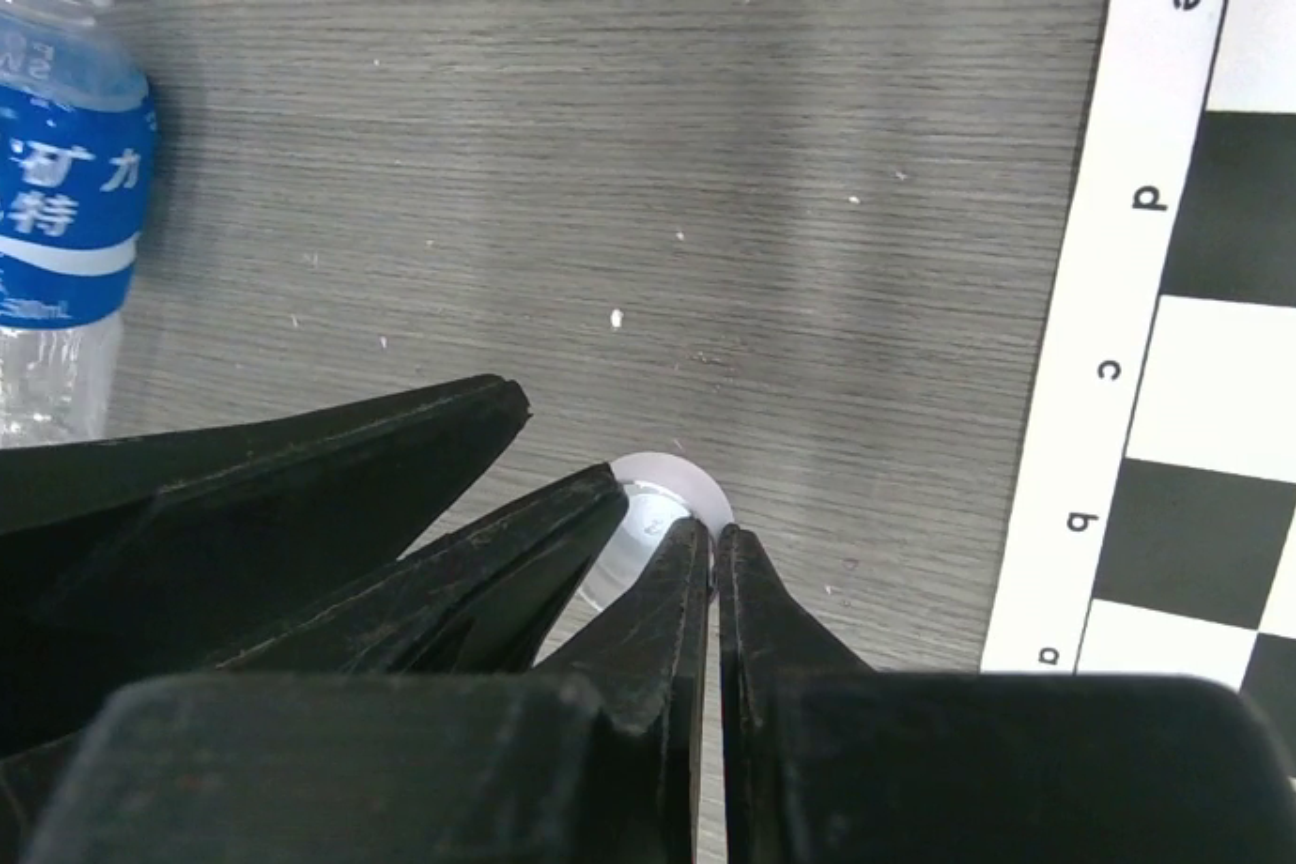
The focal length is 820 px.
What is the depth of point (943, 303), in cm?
19.1
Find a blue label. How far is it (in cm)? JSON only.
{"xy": [36, 160], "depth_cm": 21.1}
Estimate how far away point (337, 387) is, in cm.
26.0
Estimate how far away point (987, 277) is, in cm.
18.6
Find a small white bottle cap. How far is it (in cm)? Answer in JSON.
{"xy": [673, 493], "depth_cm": 14.3}
